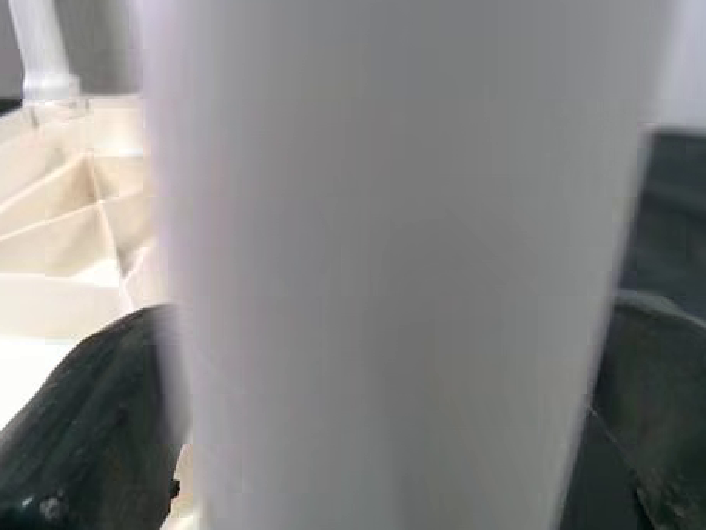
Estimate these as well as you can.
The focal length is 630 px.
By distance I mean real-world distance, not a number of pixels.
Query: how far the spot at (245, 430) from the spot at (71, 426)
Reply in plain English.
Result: Looks like 0.018 m.
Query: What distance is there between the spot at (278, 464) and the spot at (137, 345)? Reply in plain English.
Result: About 0.020 m.
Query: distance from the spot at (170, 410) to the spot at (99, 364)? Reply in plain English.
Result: Close to 0.010 m.
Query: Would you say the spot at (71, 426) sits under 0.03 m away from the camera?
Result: No
